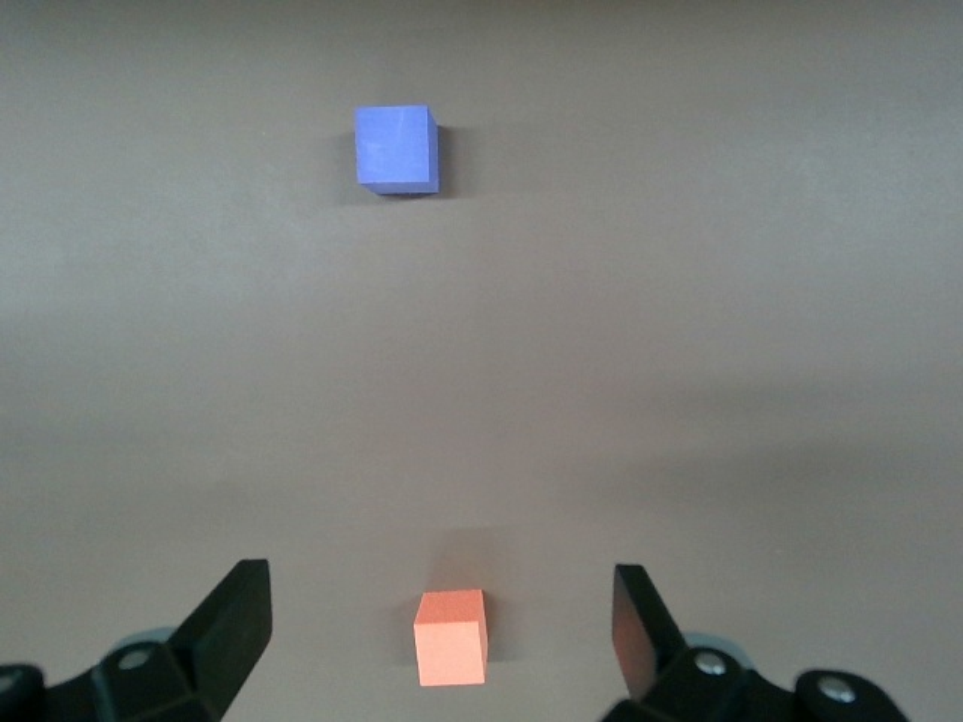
- the blue block seen at (396, 139) z-depth (inches): 18.4
- width (the orange block seen at (449, 623)) (inches): 2.5
